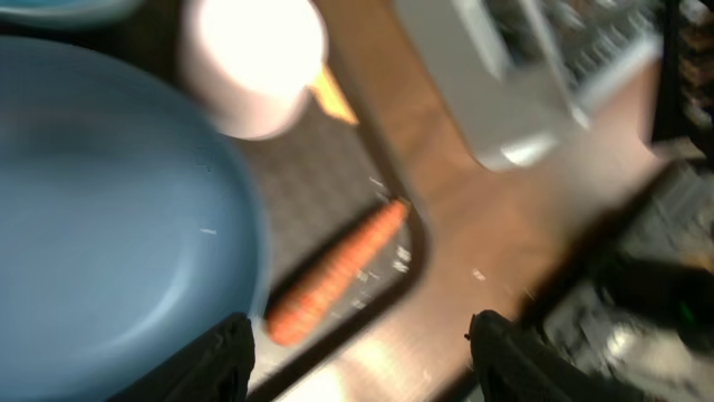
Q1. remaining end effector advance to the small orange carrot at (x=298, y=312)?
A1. ~10.3cm.

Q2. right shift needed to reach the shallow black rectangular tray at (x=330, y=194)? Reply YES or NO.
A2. NO.

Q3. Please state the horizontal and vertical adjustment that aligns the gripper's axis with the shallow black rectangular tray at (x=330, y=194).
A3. Left 2.0cm, down 3.8cm.

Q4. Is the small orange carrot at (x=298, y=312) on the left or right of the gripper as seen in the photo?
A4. Left.

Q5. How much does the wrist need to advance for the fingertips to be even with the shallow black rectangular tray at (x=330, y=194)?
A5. ~16.6cm.

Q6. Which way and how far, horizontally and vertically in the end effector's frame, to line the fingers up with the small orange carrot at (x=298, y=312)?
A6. Left 3.8cm, down 9.0cm.

